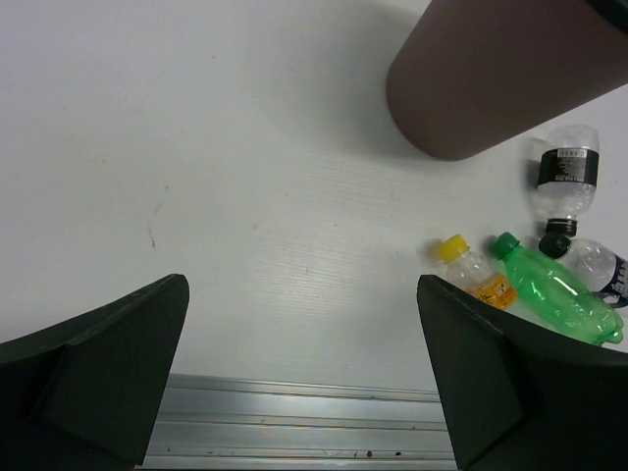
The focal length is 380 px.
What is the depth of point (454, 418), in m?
0.112
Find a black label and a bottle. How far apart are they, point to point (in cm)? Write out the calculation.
Black label: pixel (570, 164), depth ≈ 44.4 cm
Bottle: pixel (544, 284), depth ≈ 41.9 cm
Offset in the image plane ≈ 14.5 cm
Depth offset = 44.4 − 41.9 = 2.5 cm
Total distance = √(offset in the image plane² + depth offset²) = √(14.5² + 2.5²) = 14.7 cm
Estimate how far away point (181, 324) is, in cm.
14.6
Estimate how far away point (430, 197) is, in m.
0.442
